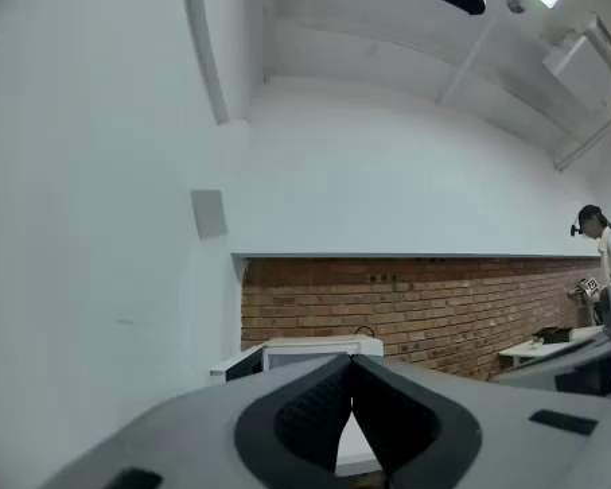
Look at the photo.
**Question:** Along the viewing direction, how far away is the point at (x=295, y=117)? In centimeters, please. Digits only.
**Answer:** 139.5

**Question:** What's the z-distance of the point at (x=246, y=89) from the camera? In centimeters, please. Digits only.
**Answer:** 133.8

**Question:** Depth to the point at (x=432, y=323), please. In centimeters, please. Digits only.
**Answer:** 99.4

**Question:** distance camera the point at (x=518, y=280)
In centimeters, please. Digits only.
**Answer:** 105.3

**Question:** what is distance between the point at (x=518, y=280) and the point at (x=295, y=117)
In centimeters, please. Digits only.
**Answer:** 218.0

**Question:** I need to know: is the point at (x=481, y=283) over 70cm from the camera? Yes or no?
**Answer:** yes

